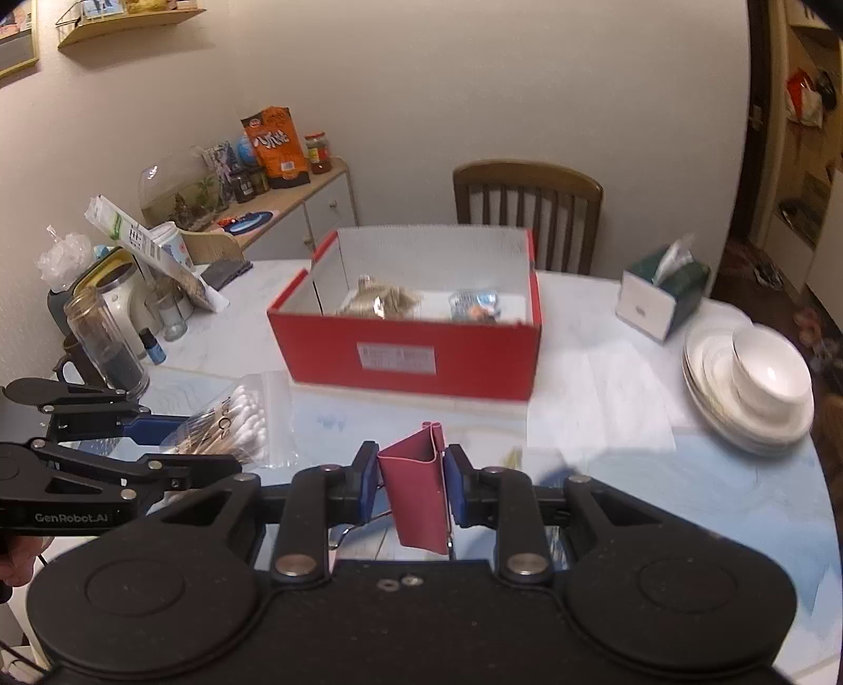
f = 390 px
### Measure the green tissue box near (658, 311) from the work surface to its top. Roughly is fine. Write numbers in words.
eight centimetres

